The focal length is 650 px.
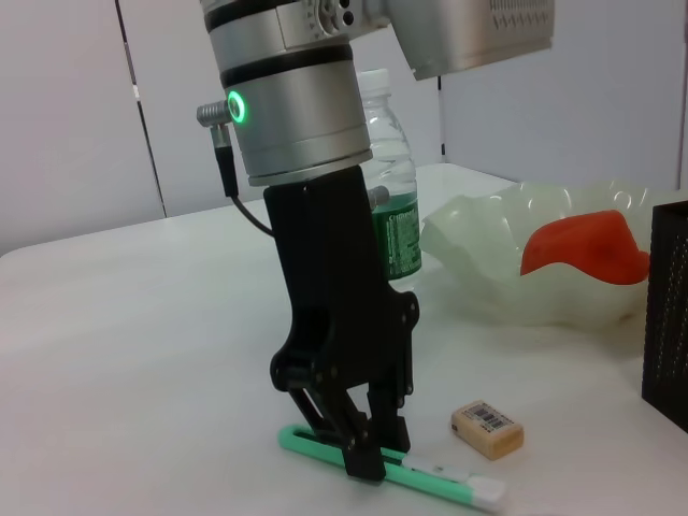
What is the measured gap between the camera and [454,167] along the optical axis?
0.927 metres

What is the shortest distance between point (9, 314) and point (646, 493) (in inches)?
20.69

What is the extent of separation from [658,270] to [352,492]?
0.613 ft

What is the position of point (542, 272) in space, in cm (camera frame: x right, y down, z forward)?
(11.5, 0.8, 39.4)

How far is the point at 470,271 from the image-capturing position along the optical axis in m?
0.434

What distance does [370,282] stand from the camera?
0.900 feet

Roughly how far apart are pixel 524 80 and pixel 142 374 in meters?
0.542

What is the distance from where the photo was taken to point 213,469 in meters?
0.346

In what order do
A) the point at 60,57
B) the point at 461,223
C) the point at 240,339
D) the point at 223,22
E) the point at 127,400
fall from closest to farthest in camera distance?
the point at 223,22 < the point at 127,400 < the point at 240,339 < the point at 461,223 < the point at 60,57

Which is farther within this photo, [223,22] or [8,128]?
[8,128]

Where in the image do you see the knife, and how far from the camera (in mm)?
(441, 479), 304 mm

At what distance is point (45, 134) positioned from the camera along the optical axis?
78.3cm

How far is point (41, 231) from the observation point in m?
0.811

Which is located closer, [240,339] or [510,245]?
[240,339]

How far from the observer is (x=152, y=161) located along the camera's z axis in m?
0.838

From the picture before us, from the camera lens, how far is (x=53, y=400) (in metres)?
0.432

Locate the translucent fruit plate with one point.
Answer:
[484, 269]

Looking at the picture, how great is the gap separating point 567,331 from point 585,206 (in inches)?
6.67

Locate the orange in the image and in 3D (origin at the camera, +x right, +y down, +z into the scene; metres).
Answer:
[586,242], at (0.159, -0.012, 0.443)

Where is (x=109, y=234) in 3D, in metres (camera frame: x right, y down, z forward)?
(-0.291, -0.030, 0.788)
